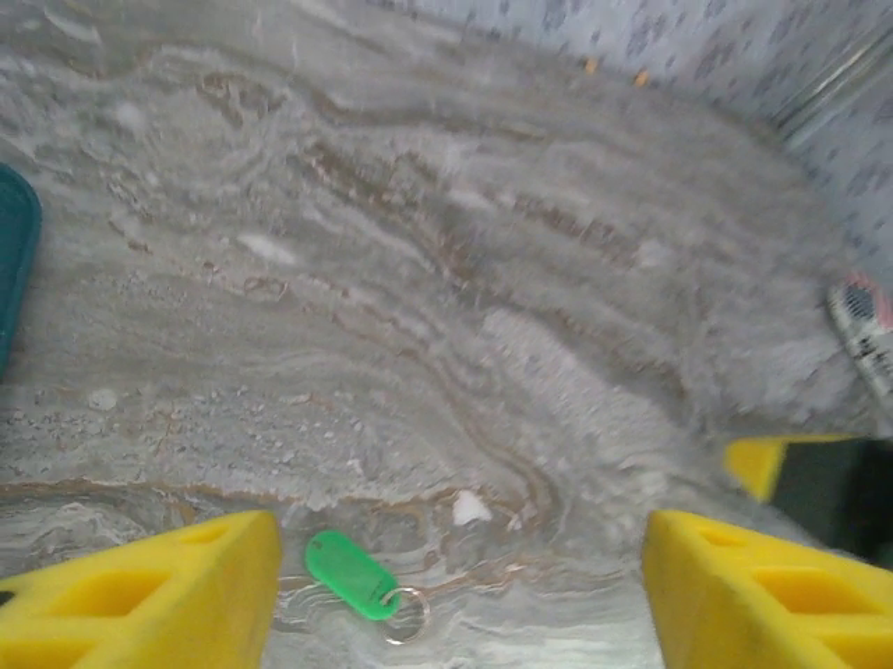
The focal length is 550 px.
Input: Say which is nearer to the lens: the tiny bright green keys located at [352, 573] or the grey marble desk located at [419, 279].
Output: The tiny bright green keys
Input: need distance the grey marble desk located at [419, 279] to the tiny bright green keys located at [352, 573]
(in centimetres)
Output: 17.4 centimetres
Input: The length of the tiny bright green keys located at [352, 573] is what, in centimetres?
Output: 5.1 centimetres
